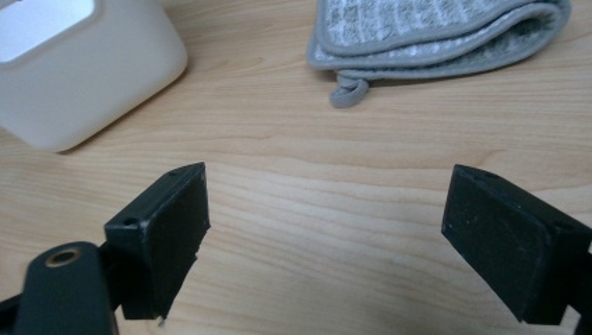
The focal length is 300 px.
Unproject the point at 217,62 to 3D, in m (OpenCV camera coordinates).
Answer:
(-0.079, -0.106, 0.306)

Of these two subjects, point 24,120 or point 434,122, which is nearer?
point 434,122

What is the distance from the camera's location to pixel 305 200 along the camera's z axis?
17.0cm

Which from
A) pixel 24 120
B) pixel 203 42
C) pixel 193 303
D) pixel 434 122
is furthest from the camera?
pixel 203 42

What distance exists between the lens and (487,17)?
0.572ft

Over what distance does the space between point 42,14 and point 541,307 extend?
1.081 feet

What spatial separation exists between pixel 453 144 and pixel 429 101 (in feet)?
0.122

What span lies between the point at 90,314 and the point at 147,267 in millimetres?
18

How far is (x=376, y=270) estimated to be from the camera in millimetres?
135

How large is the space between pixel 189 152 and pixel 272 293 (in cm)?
13.1

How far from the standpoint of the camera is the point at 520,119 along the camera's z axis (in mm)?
159

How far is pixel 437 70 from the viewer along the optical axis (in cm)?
19.0

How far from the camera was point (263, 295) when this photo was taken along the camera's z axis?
144mm

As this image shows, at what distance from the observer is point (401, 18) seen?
0.685 ft

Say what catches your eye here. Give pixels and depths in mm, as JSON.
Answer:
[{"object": "cloth", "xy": [432, 32], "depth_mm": 191}]

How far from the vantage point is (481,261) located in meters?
0.082

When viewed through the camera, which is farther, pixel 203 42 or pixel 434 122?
pixel 203 42

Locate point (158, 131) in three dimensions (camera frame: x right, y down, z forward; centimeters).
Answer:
(-11.8, -3.0, 26.0)
